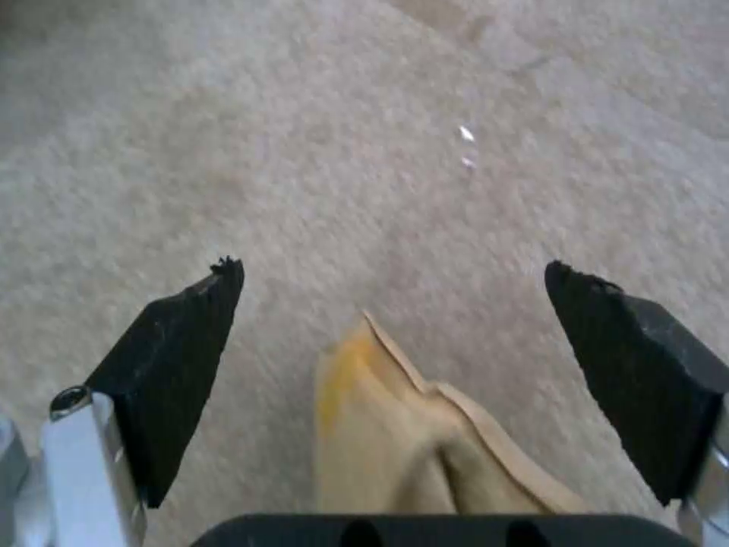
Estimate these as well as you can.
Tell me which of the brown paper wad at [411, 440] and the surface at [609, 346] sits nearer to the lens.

surface at [609, 346]

